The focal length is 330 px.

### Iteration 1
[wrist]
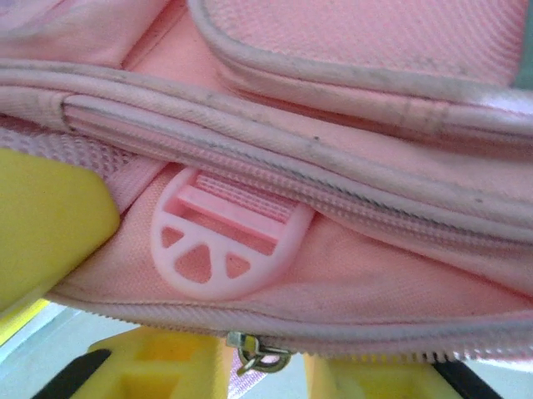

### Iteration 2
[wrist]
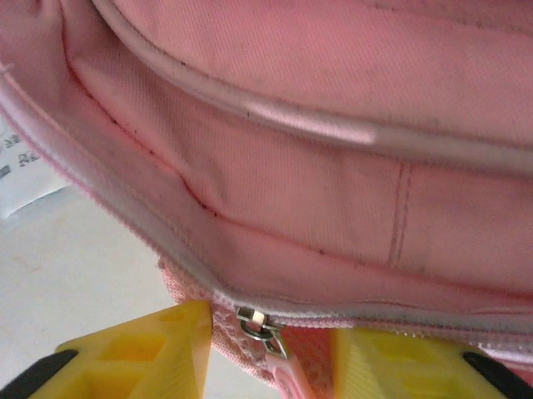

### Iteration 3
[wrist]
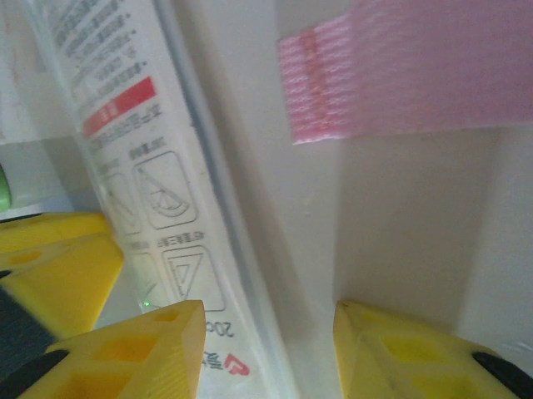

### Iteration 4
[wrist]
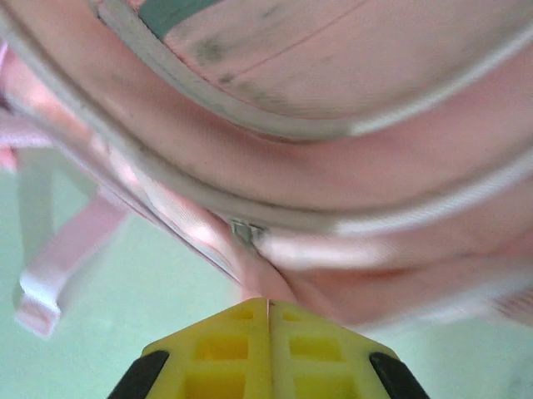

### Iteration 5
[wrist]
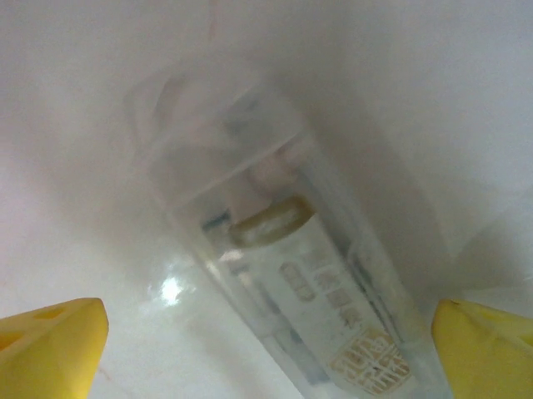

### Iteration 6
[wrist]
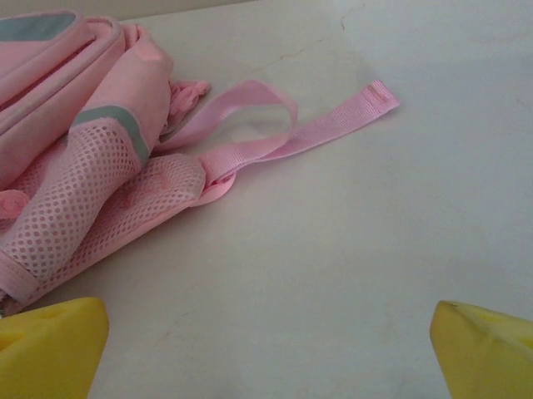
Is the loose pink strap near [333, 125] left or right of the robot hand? Right
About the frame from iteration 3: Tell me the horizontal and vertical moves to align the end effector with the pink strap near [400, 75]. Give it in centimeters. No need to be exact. Right by 3cm; up by 7cm
